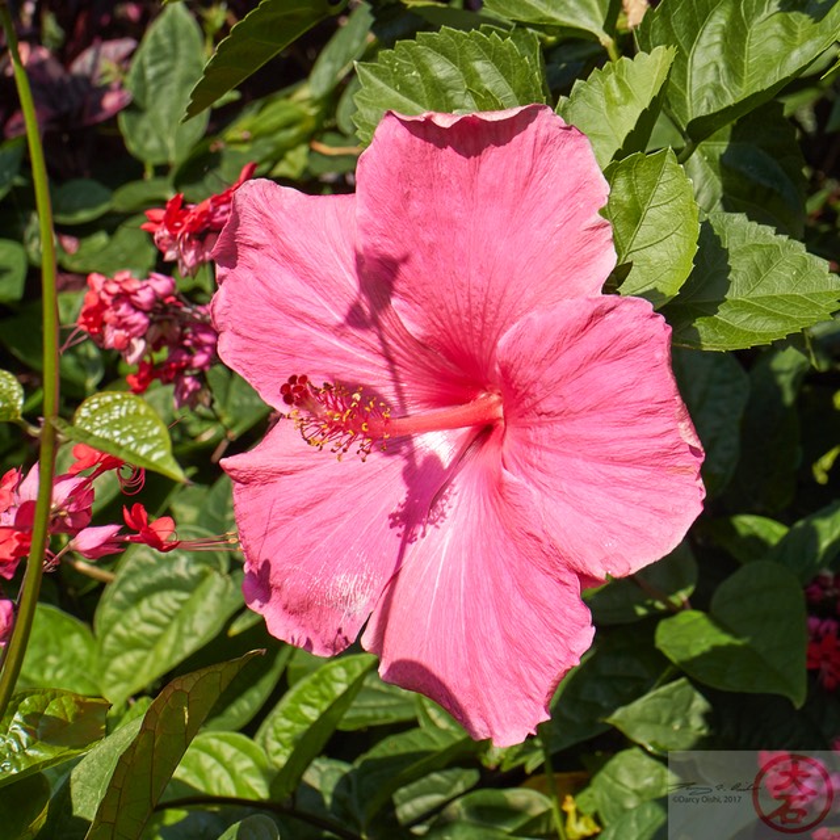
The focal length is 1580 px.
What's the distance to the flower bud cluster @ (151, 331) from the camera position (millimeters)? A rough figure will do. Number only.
458

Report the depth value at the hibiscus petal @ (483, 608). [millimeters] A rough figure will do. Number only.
359

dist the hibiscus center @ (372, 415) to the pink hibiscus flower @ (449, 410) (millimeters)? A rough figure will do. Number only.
19

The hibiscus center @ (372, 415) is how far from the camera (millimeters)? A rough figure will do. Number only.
387

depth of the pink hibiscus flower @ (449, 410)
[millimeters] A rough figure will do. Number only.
391

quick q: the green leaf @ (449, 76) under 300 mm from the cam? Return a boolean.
False

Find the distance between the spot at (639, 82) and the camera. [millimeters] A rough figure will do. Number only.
365

